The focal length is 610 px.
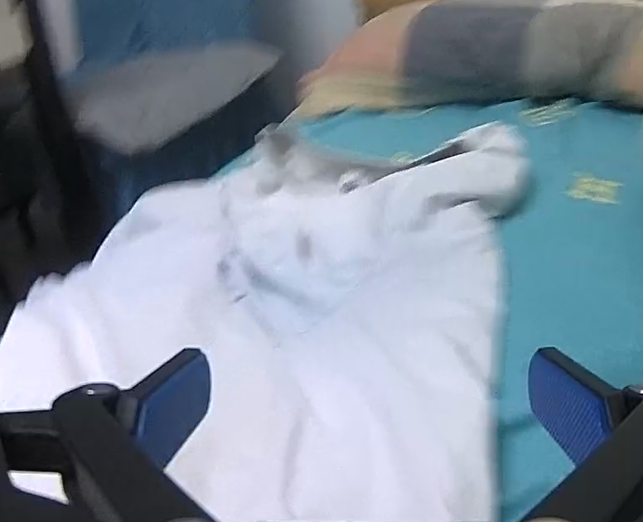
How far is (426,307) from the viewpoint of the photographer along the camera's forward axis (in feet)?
1.277

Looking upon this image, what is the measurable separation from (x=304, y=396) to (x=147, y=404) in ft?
0.776

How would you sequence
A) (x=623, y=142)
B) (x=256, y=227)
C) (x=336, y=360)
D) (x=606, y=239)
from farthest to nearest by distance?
(x=623, y=142) → (x=256, y=227) → (x=606, y=239) → (x=336, y=360)

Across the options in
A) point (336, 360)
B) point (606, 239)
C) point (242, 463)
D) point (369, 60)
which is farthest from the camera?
point (369, 60)

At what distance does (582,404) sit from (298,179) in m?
0.532

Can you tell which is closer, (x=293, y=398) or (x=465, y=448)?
(x=465, y=448)

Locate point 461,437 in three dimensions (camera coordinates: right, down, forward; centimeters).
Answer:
(6.6, 8.6, 28.4)

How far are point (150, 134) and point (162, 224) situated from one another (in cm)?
44.4

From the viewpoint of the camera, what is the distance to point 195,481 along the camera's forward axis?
1.018 feet

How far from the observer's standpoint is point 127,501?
0.214 ft

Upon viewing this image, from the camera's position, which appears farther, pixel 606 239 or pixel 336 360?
pixel 606 239

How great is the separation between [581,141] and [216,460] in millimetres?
512

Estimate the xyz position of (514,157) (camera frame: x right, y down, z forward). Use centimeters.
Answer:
(17.1, -9.1, 52.1)

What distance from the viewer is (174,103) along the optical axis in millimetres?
1030

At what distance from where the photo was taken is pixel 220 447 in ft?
1.075

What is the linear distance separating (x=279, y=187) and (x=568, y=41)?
414 millimetres

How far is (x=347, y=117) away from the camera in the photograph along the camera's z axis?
79.8cm

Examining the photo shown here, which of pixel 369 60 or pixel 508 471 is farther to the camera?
pixel 369 60

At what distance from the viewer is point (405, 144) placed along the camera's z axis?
684 millimetres

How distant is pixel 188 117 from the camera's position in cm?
102.7

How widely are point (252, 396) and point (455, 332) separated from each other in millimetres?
127

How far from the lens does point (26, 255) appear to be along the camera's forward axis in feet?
5.167

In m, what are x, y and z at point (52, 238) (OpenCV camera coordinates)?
(-0.771, -0.052, 1.637)
